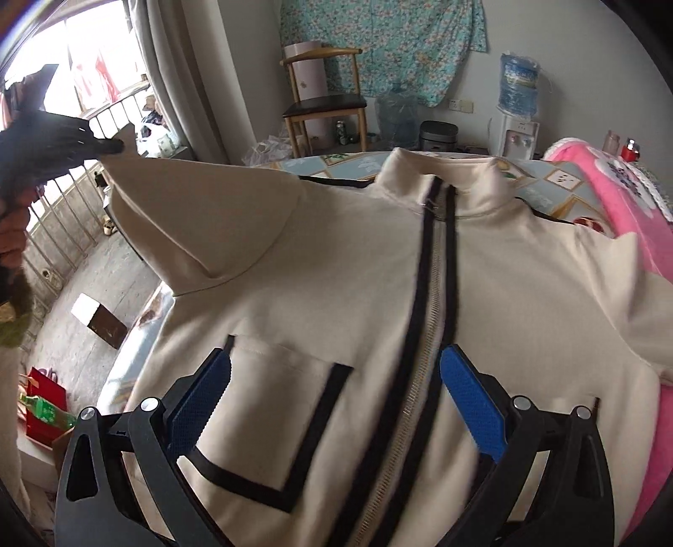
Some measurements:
Query: Distance of the cream zip-front jacket seen at (483, 294) from the lens? A rough figure will do.
Result: 0.21 m.
Query: Estimate depth: point (309, 213). A rough figure will do.
Result: 0.33 m.
Query: Compute the depth of point (230, 150) in camera coordinates. A rough figure will do.
Result: 1.50 m.
